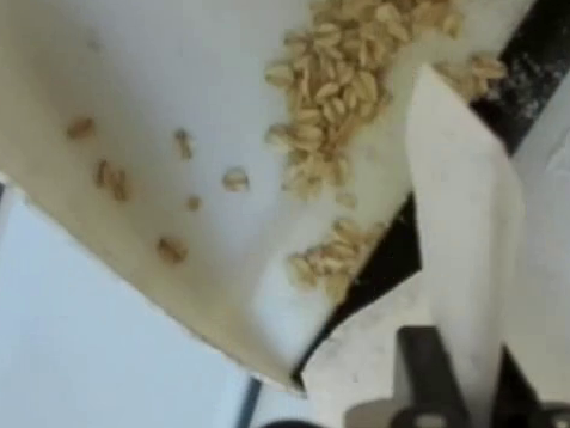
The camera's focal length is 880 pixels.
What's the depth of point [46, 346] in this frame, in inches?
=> 10 in.
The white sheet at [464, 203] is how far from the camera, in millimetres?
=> That's 162 mm.
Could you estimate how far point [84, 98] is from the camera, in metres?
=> 0.25 m from the camera.
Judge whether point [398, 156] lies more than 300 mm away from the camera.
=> no
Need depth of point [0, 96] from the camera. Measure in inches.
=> 9 in, roughly.
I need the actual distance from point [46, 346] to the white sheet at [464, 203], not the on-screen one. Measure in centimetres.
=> Around 13 cm.
